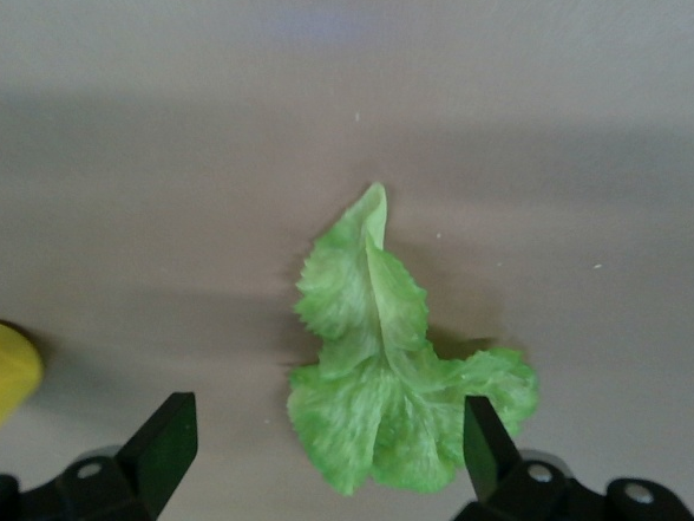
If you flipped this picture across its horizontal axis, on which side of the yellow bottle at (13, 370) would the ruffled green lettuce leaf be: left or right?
right
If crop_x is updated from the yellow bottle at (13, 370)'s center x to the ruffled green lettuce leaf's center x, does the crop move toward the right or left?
right
